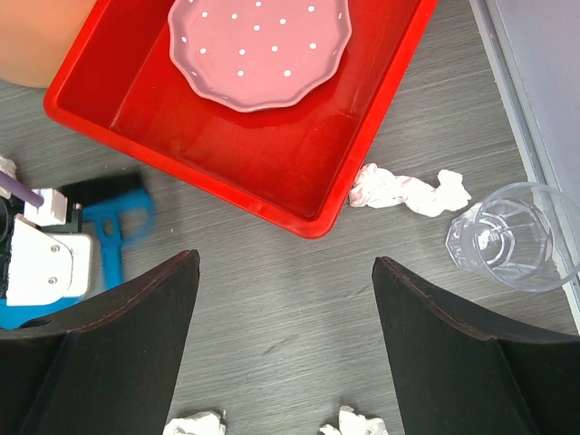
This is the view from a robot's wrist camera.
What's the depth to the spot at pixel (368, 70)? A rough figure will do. 0.38 metres.
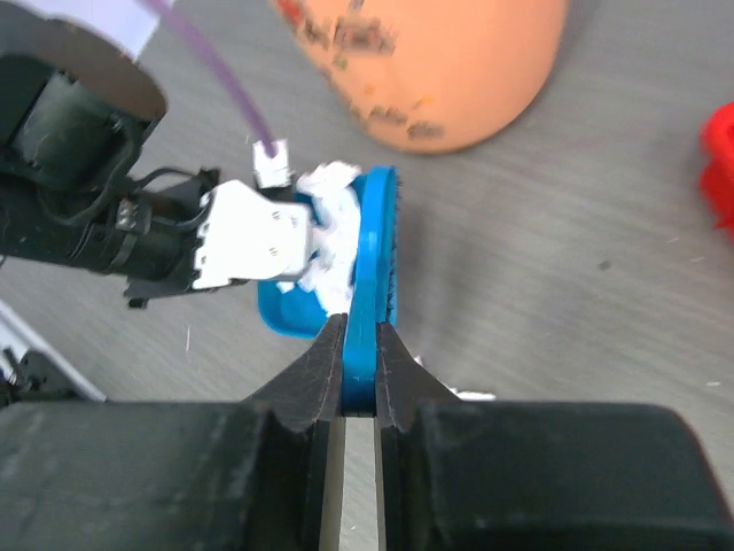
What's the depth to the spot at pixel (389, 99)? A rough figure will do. 0.33 metres.
